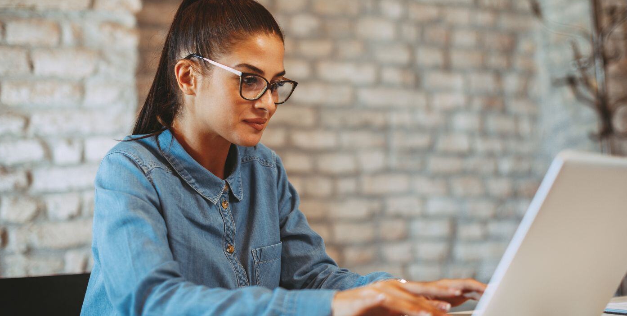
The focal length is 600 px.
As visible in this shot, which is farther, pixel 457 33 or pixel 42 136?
pixel 457 33

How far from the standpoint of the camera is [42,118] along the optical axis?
2251mm

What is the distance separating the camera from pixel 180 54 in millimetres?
1483

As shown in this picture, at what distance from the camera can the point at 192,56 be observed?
4.68 ft

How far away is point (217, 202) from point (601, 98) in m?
2.38

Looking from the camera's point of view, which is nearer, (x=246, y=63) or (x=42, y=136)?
(x=246, y=63)

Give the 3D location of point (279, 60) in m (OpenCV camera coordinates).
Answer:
(-0.08, -0.23, 1.44)

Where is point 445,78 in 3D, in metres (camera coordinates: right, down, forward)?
(0.73, -0.44, 3.28)

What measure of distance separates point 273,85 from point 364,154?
1.69 meters

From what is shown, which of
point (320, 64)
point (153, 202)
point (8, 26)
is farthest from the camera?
point (320, 64)

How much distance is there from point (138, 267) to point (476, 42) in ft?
9.08

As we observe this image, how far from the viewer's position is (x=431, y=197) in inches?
126

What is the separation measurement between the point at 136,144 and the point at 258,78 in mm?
310

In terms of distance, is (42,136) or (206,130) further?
(42,136)

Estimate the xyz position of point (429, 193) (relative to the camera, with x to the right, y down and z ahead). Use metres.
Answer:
(0.62, 0.19, 3.20)

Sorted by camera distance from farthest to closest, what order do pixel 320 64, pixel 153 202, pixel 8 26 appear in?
pixel 320 64 > pixel 8 26 > pixel 153 202

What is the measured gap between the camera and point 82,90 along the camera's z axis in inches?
90.4

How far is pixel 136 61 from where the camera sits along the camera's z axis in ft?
7.81

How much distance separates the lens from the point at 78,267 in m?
2.26

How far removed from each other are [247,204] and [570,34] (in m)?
2.55

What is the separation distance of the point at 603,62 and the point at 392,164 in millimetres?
1191

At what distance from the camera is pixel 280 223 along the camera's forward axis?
1.62m

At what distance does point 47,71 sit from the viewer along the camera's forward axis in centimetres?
226
